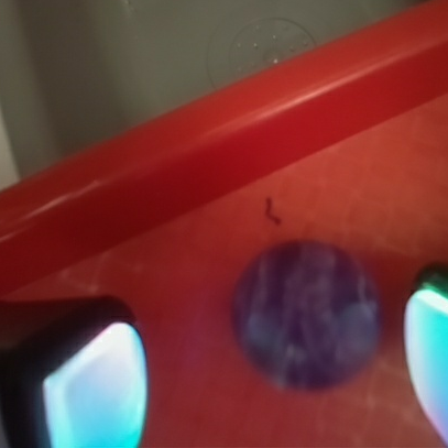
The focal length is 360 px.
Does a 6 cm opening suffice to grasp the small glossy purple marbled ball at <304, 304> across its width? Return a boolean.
True
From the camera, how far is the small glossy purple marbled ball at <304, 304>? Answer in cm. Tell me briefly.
Somewhere near 5.7 cm.
